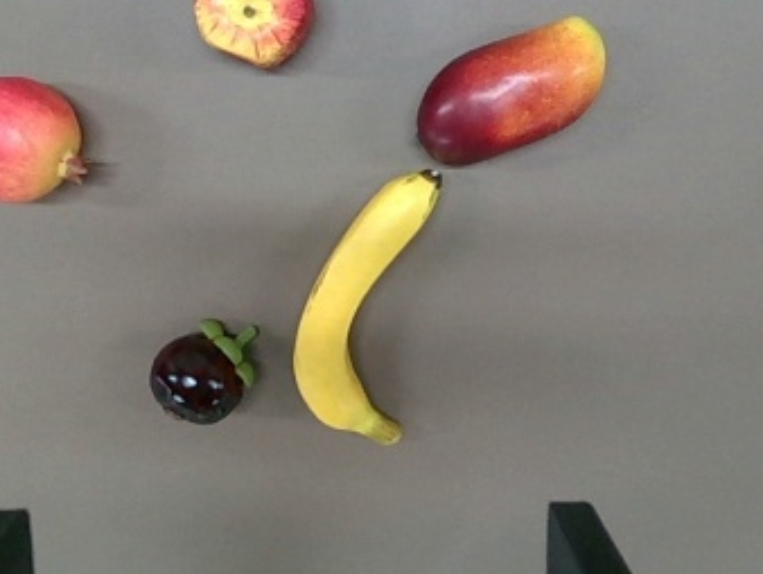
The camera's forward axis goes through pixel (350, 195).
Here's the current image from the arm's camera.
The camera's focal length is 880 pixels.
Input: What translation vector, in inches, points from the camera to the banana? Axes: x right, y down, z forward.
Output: (-0.6, 4.6, 22.1)
